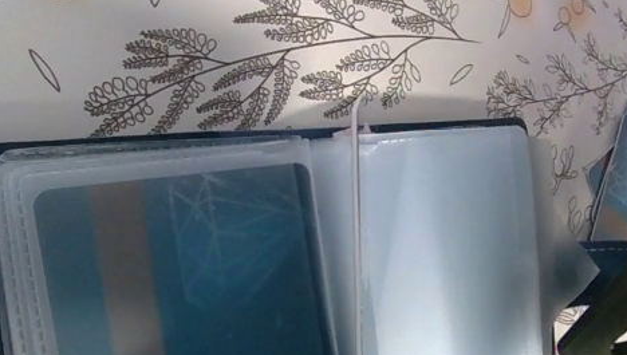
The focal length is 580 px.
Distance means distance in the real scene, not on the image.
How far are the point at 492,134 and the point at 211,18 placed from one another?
76mm

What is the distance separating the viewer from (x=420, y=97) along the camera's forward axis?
159 millimetres

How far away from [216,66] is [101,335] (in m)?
0.062

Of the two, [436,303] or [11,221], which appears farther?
[436,303]

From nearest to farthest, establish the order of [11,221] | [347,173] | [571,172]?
1. [11,221]
2. [347,173]
3. [571,172]

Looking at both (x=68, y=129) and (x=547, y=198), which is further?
(x=547, y=198)

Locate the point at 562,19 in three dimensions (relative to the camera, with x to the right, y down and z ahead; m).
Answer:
(0.084, -0.053, 0.193)

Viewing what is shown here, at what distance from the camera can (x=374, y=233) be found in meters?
0.130

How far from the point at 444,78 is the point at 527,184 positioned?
3.8cm

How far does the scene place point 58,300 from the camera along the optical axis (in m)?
0.097

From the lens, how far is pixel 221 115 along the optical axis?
0.428ft

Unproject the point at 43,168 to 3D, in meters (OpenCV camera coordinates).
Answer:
(-0.044, -0.001, 0.099)

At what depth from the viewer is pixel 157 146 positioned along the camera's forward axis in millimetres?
117

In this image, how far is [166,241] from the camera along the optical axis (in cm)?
10.7

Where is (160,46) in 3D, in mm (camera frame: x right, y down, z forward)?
(-32, -27, 125)

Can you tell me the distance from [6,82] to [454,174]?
0.098m

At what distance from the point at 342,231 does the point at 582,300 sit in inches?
3.88

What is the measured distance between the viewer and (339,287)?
125 millimetres

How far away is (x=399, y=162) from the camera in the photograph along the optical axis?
0.135m

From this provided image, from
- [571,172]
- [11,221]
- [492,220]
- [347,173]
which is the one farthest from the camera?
[571,172]

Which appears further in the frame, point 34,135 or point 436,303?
point 436,303

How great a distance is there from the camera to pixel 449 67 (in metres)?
0.166

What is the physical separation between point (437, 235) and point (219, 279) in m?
0.056
